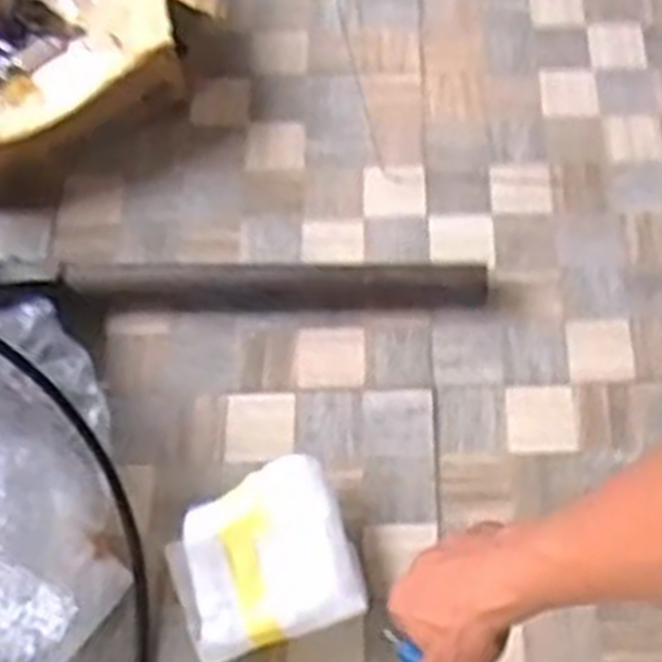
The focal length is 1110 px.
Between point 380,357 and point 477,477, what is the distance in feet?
0.52

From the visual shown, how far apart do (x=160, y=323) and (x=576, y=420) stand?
425 millimetres

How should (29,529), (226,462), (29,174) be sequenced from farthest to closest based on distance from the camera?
(29,174) > (226,462) > (29,529)

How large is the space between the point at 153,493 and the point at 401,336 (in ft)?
0.92

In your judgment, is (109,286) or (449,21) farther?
(449,21)

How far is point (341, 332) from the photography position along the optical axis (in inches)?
44.00

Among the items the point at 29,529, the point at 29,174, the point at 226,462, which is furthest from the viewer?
the point at 29,174

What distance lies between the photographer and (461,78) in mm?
1257

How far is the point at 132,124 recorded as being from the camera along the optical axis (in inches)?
47.59

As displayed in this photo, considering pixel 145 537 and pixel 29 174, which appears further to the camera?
pixel 29 174

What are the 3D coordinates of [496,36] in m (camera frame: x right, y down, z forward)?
(0.197, -0.350, 1.284)

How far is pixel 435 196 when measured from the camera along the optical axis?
3.898 ft

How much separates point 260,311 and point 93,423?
20.3 cm

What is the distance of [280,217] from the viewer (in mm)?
1183

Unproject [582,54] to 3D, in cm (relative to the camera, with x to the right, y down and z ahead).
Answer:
(29.5, -32.5, 126.4)

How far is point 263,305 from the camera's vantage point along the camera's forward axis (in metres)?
1.13

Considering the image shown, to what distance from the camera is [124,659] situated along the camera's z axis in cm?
97.8

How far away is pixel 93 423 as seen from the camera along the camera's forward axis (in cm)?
103.5

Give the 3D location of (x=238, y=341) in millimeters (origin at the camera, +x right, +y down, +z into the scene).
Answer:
(-92, 10, 1121)

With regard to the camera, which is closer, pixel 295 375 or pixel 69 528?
pixel 69 528

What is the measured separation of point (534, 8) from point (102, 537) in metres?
0.77

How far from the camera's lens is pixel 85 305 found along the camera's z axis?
113.0 centimetres

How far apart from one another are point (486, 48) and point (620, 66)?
159mm
